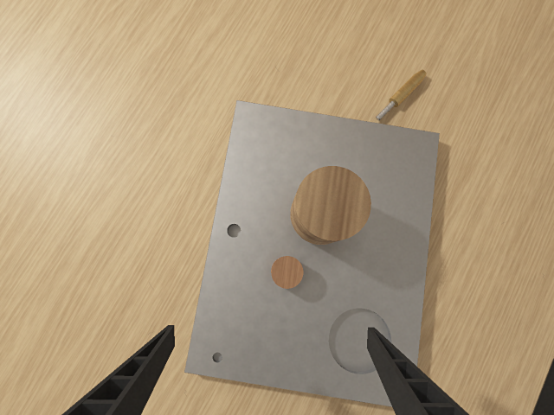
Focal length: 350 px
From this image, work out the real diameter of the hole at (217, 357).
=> 0.006 m.
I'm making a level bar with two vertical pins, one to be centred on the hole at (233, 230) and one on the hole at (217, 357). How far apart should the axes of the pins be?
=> 0.082 m.
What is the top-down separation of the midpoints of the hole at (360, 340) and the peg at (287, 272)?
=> 0.065 m.
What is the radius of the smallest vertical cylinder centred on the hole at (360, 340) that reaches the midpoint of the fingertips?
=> 0.061 m.
